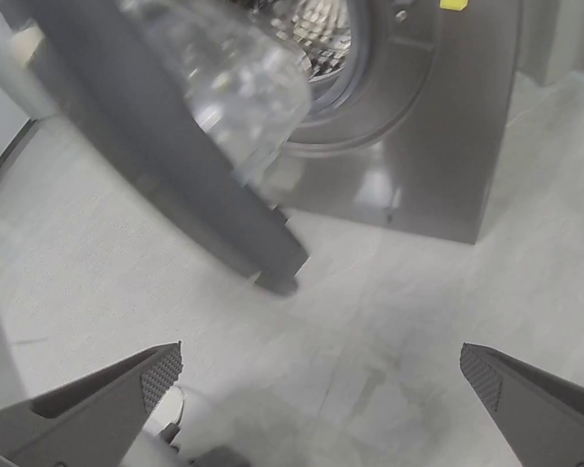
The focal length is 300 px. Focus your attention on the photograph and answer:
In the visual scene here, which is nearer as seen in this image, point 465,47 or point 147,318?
point 465,47

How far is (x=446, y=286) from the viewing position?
0.514 meters

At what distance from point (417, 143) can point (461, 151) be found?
56mm

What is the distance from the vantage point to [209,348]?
0.647m

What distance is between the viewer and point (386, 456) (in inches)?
16.77

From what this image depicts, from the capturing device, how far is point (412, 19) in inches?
8.23

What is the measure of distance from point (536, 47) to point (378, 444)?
0.957m

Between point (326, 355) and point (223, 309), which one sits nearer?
point (326, 355)

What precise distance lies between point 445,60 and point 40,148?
115.63 inches

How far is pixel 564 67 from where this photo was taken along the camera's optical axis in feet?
1.732

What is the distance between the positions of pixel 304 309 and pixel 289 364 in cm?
11.2

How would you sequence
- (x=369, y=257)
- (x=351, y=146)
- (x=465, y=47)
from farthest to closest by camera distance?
(x=369, y=257) > (x=351, y=146) > (x=465, y=47)

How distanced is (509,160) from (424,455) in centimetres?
61.2

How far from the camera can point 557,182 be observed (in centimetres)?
49.3

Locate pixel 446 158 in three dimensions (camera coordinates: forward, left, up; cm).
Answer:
(34.1, -19.3, 9.1)

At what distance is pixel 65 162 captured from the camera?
1589 millimetres

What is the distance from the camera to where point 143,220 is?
0.959m

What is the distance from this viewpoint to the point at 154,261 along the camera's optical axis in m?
0.846

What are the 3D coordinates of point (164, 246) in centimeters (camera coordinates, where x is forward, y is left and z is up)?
(85.9, 37.3, -4.2)

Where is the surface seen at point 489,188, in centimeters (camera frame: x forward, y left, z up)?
(35.4, -26.6, 5.6)

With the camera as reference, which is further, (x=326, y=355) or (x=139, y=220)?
(x=139, y=220)

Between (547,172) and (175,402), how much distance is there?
3.144ft

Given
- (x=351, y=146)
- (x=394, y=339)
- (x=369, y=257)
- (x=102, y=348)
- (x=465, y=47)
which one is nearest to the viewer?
(x=465, y=47)
